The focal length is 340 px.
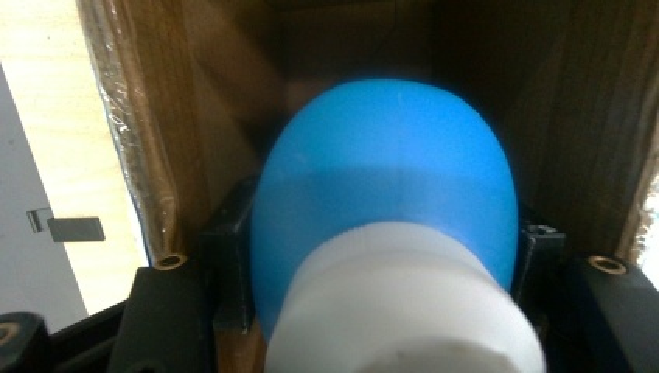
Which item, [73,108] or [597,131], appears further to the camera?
[73,108]

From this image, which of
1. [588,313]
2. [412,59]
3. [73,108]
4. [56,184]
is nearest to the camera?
[588,313]

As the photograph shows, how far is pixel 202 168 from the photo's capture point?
3.60 inches

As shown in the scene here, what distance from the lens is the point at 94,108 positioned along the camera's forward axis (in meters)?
0.239

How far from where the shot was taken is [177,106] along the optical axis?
77 mm

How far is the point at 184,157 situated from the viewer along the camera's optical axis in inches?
3.16

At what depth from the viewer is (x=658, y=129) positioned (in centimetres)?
6.3

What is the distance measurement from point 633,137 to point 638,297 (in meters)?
0.031

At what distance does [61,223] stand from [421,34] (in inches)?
12.11

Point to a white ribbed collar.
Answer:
(404, 310)

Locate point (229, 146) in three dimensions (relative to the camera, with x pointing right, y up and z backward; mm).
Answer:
(-30, 12, -103)

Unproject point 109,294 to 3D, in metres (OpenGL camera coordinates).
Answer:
(-0.192, -0.096, -0.293)

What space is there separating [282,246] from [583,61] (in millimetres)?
84

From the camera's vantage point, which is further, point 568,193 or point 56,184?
point 56,184

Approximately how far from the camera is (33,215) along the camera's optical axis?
27.9cm

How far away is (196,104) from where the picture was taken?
0.087 metres

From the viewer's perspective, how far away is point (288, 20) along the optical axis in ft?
0.694

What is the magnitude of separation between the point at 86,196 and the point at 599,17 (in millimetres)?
317
